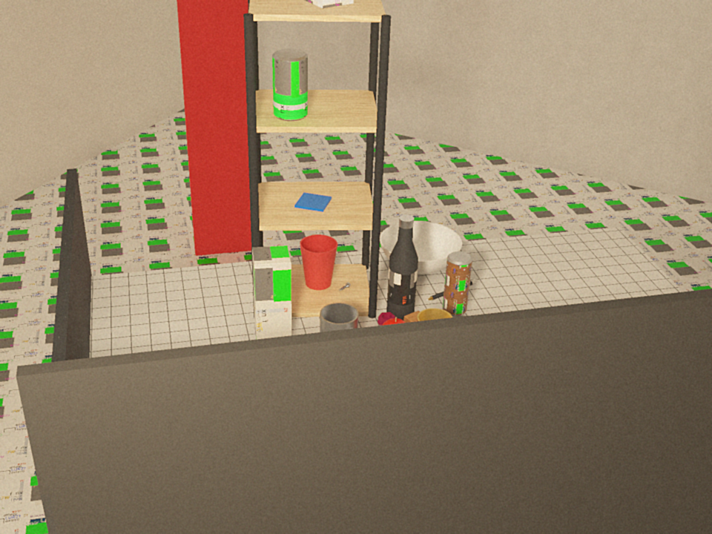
Which object has the greater depth, the surface at <339, 271> or the box @ <272, 291>?
=> surface at <339, 271>
Which object has the greater depth, the surface at <385, 258> or the can @ <290, 84>?
=> surface at <385, 258>
Which object has the greater depth, the surface at <621, 159> or the tile @ <313, 202>?
=> surface at <621, 159>
Which object has the greater depth, the surface at <500, 533> or the cup @ <318, 260>?
=> cup @ <318, 260>
Which object has the greater depth, the surface at <325, 302> or the surface at <250, 468>?
=> surface at <325, 302>
Can you measure the can @ <290, 84> to the box @ <272, 291>? Answer in meters. Round it.
=> 0.4
Tell me how far into the scene the surface at <411, 311> sits, measured from the camera. Answer in meters. Round it.
=> 1.9
Let me check the distance from the surface at <325, 302> to the tile @ <313, 202>. Answer in meters. Round it.
=> 0.2
